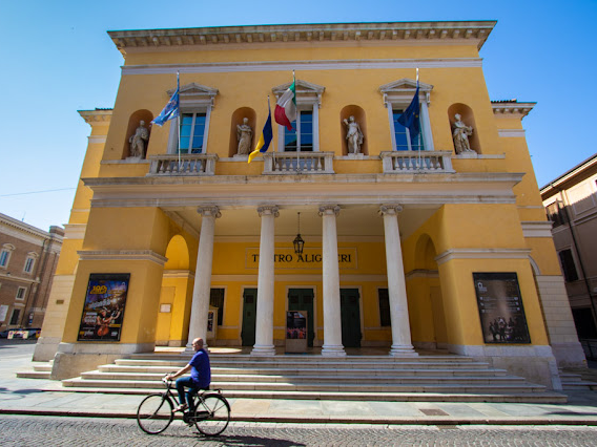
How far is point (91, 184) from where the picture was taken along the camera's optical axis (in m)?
12.0

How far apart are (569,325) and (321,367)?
12096 mm

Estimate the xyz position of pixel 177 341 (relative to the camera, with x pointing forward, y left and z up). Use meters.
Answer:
(14.35, 5.54, -5.39)

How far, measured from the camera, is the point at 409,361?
385 inches

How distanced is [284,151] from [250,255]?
599 centimetres

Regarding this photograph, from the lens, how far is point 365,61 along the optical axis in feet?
46.4

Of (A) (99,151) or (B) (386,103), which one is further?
(A) (99,151)

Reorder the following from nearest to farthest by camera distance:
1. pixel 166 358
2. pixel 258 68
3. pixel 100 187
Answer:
pixel 166 358 < pixel 100 187 < pixel 258 68

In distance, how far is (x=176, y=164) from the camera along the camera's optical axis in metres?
12.5

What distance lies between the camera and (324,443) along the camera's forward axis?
205 inches

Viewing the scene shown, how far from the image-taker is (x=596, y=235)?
2091 cm

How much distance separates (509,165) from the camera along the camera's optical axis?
16132mm

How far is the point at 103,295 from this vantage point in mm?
10871

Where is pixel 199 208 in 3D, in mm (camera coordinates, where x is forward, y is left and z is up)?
(11885, 3752, 574)

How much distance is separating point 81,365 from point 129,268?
11.0 feet

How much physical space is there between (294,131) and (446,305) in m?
9.01

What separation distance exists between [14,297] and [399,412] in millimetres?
45593

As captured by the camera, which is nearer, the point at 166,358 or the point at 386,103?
the point at 166,358

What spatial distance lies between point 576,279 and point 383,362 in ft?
70.1

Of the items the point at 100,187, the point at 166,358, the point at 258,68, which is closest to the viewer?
the point at 166,358

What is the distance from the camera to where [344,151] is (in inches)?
516

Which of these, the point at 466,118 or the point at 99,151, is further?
the point at 99,151

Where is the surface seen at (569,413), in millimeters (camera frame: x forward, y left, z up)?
(6987, -5910, -4170)
